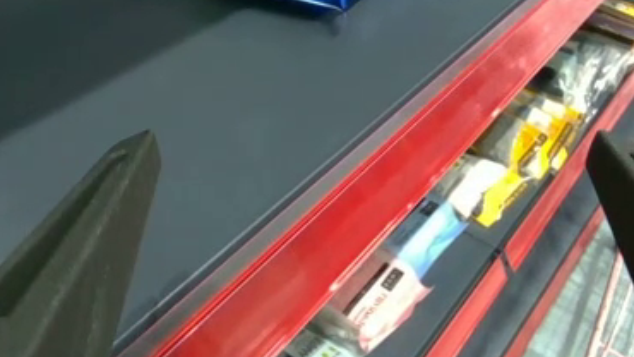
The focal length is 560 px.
sensor-to-spot at <538, 332> distance	119.5cm.
the spot at <496, 38> z-depth	32.4cm.
lens-to-spot at <518, 330> distance	108.2cm.
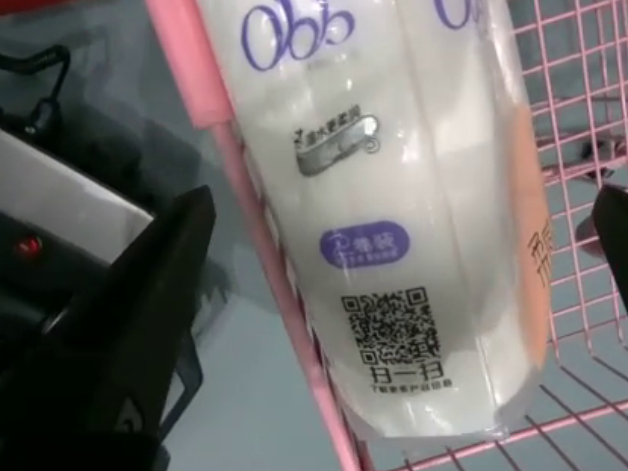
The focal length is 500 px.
sensor-to-spot at <115, 124> distance	84.3cm.
the spot at <407, 417> z-depth	15.8cm.
lens-to-spot at <317, 79> distance	12.6cm.
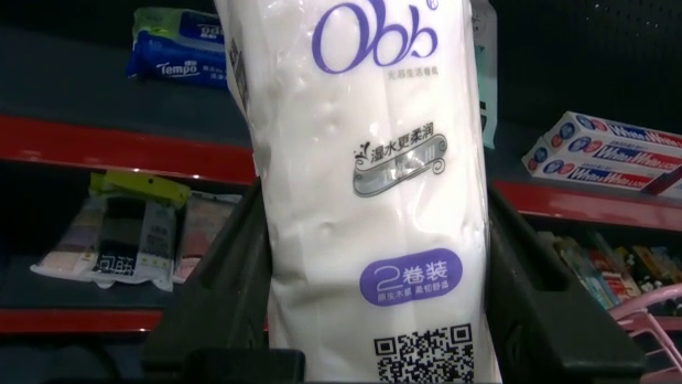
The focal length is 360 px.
sensor-to-spot at <604, 209> distance	51.8cm.
the spot at <84, 162> z-depth	34.9cm.
lens-to-spot at <506, 156> distance	49.7cm.
